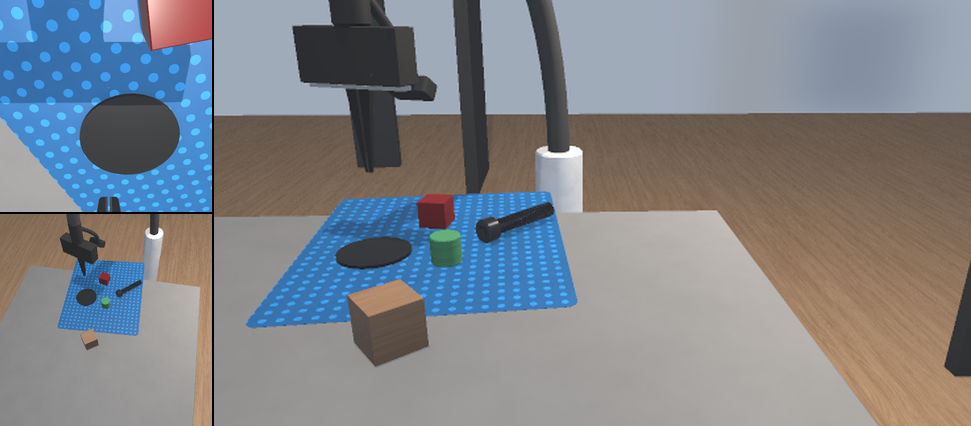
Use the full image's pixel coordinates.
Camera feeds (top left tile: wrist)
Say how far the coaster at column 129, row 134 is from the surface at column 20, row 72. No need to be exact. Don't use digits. ten centimetres
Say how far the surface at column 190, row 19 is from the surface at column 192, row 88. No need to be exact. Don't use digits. seven centimetres
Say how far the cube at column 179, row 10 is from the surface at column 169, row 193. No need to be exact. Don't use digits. nineteen centimetres
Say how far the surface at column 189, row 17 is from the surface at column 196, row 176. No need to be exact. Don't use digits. seventeen centimetres
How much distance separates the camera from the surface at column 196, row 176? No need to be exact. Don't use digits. twenty-four centimetres
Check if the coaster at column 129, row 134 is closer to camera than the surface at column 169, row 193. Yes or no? yes
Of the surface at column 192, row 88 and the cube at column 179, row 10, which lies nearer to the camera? the cube at column 179, row 10
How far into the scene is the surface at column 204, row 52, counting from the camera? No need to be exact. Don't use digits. seventeen centimetres
